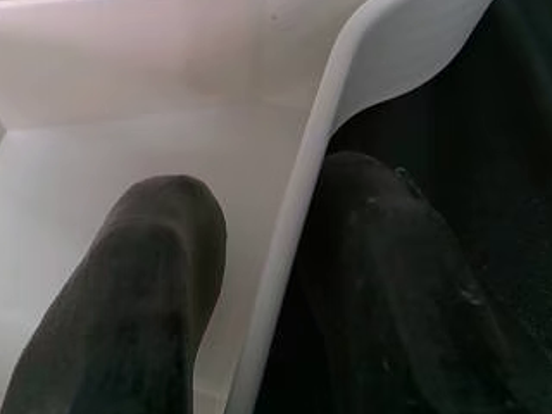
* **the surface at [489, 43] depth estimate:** 12.3 cm.
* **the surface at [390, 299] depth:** 6.7 cm.
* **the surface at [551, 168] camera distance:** 11.7 cm.
